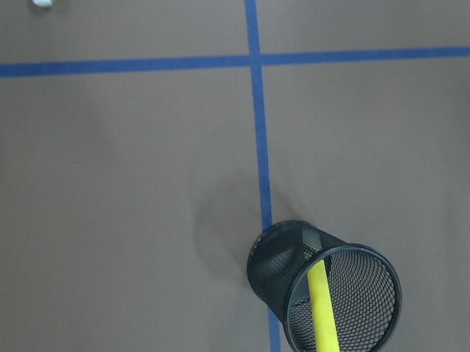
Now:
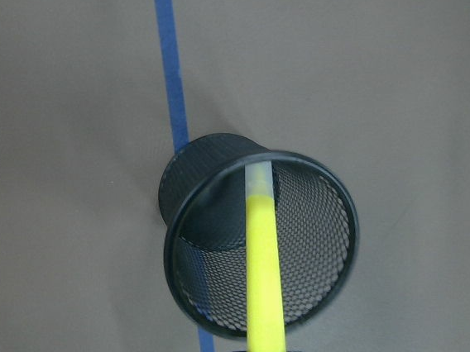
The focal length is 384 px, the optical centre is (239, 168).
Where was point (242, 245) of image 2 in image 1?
[306, 302]
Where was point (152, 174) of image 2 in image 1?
[244, 249]
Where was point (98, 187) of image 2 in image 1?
[206, 257]
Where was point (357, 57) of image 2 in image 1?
[388, 166]
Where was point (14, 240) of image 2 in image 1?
[144, 296]
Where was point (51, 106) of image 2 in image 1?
[181, 200]
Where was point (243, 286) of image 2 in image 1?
[314, 335]
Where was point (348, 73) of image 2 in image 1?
[382, 177]
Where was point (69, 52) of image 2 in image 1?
[197, 164]
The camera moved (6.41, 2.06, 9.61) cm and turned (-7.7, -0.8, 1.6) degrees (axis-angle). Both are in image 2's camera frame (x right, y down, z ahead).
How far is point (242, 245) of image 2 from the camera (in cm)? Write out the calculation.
In image 1: (306, 302)
Lens distortion: small
Without the rotation = (306, 302) rotated by (7.7, 0.8, -1.6) degrees = (312, 245)
Parallax in x = 312 − 242 = 70 px
Pixels from centre = 312 − 239 = 73 px
Depth = (focal length × move right − pixels from centre × move ahead) ÷ parallax = (384 × 6.41 − 73 × 9.61) ÷ 70 = (2461.44 − 701.53) ÷ 70 = 1759.91 ÷ 70 = 25.1 cm
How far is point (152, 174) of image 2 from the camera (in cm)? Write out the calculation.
In image 1: (244, 249)
Lens distortion: small
Without the rotation = (244, 249) rotated by (7.7, 0.8, -1.6) degrees = (251, 196)
Parallax in x = 251 − 152 = 99 px
Pixels from centre = 251 − 239 = 12 px
Depth = (focal length × move right − pixels from centre × move ahead) ÷ parallax = (384 × 6.41 − 12 × 9.61) ÷ 99 = (2461.44 − 115.32) ÷ 99 = 2346.12 ÷ 99 = 23.7 cm
